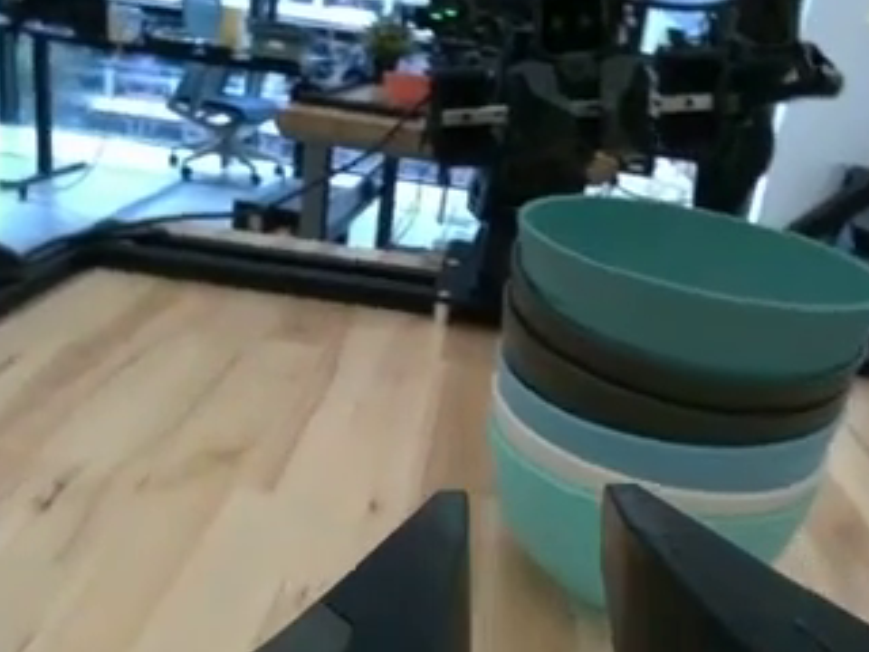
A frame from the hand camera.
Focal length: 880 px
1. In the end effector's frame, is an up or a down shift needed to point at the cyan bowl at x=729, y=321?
down
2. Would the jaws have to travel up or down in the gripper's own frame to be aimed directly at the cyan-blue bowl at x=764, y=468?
down
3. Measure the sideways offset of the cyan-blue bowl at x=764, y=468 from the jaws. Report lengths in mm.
105 mm right
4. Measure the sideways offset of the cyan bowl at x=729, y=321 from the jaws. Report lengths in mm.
83 mm right
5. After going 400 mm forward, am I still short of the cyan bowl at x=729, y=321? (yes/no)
no
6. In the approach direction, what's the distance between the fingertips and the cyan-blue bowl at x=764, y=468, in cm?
around 19.8 cm
